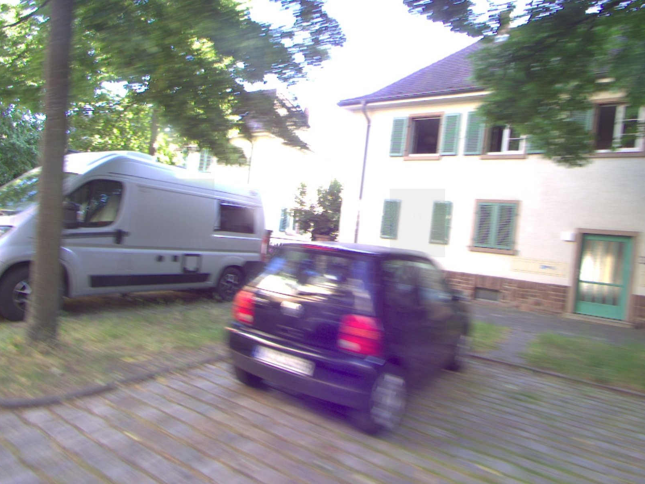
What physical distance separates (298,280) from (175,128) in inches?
132

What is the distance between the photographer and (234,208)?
832 cm

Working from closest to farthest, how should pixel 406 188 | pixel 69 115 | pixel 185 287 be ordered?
pixel 69 115 → pixel 185 287 → pixel 406 188

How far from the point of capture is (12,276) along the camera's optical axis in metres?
5.14

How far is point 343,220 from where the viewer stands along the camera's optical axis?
1500 centimetres

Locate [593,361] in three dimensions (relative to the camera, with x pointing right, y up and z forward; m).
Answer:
(3.99, -1.69, 5.64)

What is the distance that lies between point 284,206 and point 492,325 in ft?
51.6

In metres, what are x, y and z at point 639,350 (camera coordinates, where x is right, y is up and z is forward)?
(5.44, -1.78, 6.54)

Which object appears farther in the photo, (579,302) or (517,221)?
(517,221)

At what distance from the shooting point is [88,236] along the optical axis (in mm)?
5847

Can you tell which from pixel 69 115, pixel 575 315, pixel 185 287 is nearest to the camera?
pixel 69 115

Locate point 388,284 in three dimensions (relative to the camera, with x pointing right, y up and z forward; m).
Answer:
(0.55, -0.34, 3.25)

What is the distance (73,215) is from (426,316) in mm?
4858

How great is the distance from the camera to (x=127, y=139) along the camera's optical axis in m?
15.0

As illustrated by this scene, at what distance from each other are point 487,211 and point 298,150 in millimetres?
8231

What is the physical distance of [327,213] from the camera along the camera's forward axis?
16400mm

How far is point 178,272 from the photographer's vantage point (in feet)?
23.3

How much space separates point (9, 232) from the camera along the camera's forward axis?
509cm

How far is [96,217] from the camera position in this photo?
6.70m

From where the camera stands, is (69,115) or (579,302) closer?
(69,115)

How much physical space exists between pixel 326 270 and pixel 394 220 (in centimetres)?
989

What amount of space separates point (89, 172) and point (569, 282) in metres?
11.5
